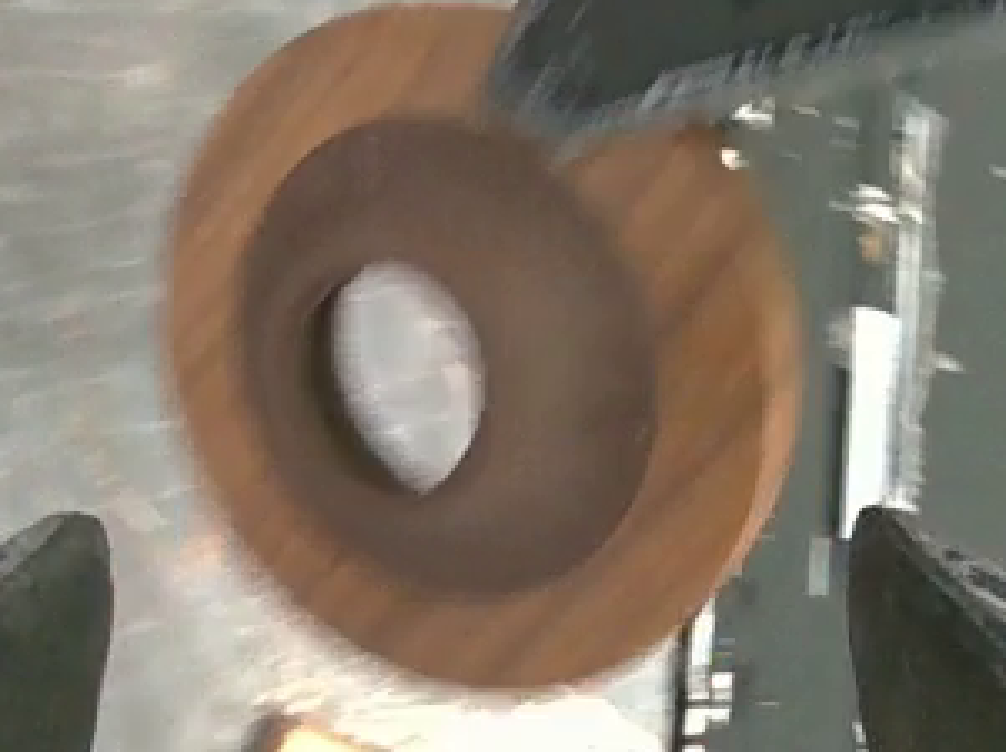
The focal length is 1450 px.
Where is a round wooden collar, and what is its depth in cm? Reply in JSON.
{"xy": [513, 576], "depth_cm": 19.8}
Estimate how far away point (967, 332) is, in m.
0.449
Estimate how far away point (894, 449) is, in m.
0.439
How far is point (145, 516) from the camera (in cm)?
36.4
